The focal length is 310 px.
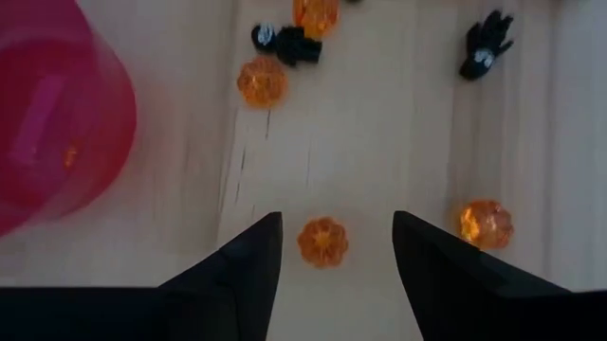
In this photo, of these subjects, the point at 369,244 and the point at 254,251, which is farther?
the point at 369,244

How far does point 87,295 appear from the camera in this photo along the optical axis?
0.120 ft

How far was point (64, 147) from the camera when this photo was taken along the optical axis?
0.152 m

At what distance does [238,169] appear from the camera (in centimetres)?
15.5

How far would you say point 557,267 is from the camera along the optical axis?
150 mm

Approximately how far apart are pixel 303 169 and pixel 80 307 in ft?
0.399

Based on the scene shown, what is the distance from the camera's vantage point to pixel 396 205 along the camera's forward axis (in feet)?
0.502

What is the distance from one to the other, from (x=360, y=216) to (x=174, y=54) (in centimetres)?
12.6

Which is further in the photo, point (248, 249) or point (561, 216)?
point (561, 216)

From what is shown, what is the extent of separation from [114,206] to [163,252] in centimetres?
3.4

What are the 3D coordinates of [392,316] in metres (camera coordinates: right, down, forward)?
(0.041, 0.069, 0.148)

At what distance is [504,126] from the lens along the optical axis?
0.514 feet

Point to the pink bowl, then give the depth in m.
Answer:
[52, 123], 0.153 m

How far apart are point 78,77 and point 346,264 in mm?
163

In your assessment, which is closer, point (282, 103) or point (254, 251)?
point (254, 251)

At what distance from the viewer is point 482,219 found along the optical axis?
144 mm

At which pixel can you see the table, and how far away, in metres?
(379, 133), 0.156 metres

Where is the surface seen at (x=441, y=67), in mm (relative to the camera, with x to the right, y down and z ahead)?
(70, -54, 160)

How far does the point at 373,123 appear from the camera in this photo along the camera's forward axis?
15.7 centimetres
